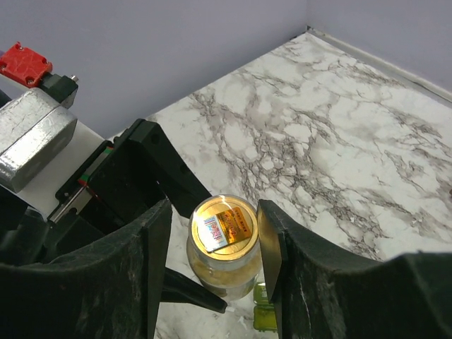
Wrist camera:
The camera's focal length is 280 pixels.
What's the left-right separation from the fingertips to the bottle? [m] 0.005 m to the right
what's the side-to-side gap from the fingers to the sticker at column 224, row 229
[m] 0.005 m to the right
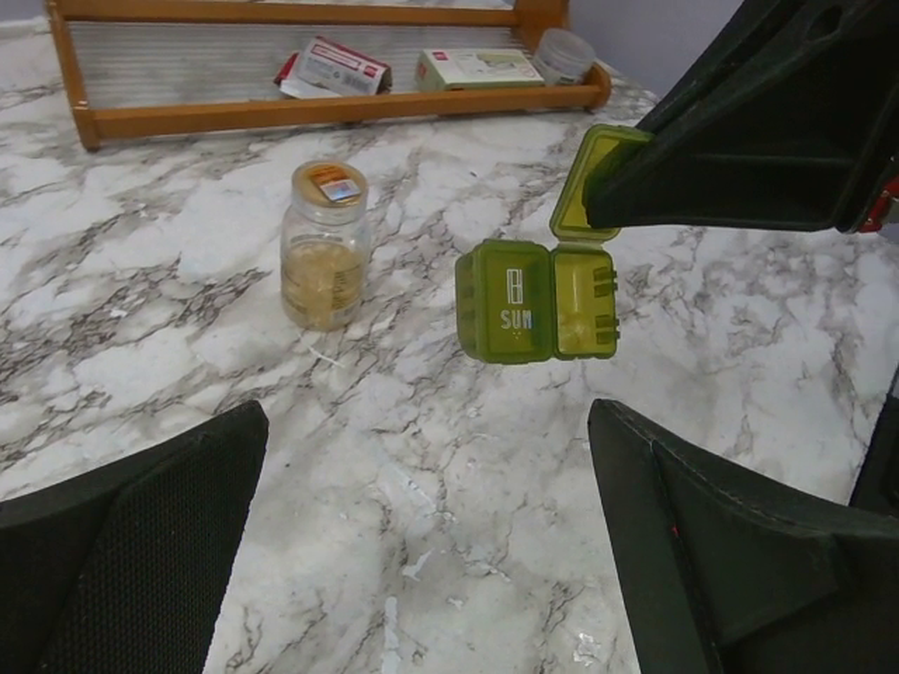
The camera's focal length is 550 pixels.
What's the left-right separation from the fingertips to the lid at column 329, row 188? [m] 0.055 m to the left
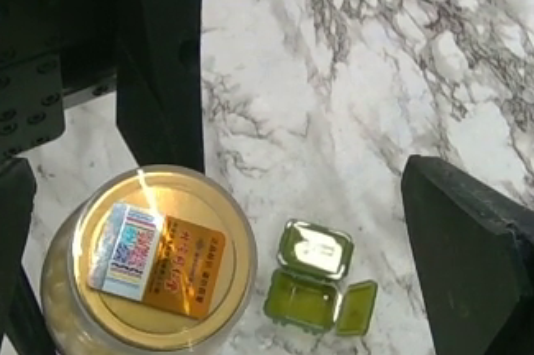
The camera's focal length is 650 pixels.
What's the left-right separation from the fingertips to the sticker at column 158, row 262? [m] 0.012 m to the left
